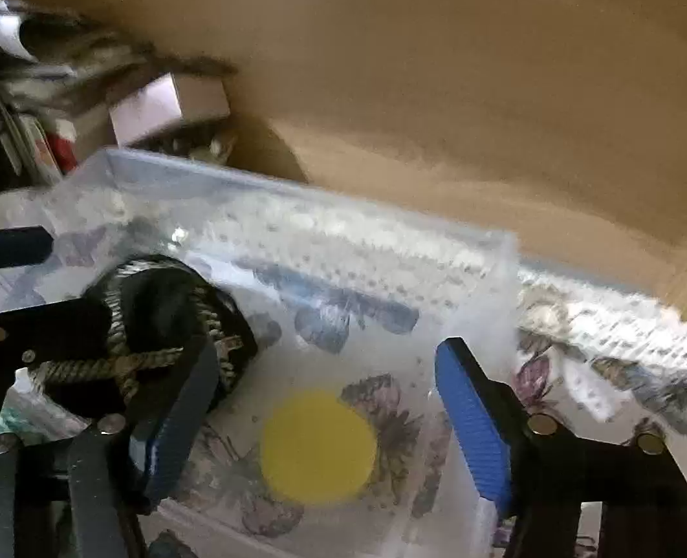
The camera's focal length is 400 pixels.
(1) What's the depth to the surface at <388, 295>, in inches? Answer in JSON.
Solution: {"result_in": 9.8}
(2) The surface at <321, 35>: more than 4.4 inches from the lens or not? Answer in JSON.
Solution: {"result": true}
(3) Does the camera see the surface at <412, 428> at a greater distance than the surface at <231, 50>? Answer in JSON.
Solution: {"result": false}
